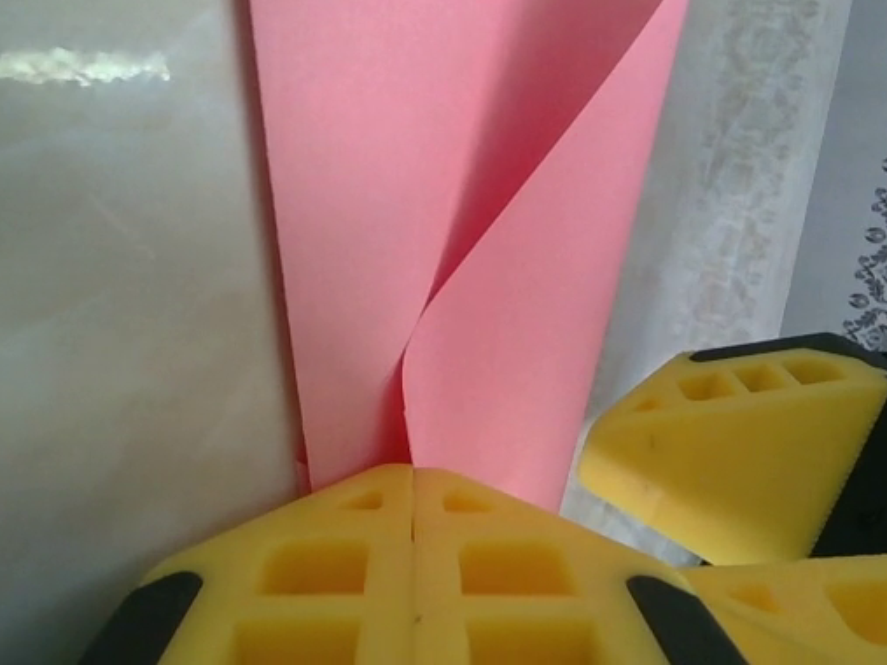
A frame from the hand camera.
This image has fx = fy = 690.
1. What is the two-direction offset between the gripper axis and the paper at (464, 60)? Reply in plain English.
Jog 0.3 inches right and 2.1 inches up.
2. How much farther forward along the approach axis is the paper than the fingertips? Reply in plain English.
Roughly 0.9 inches ahead of the tips.
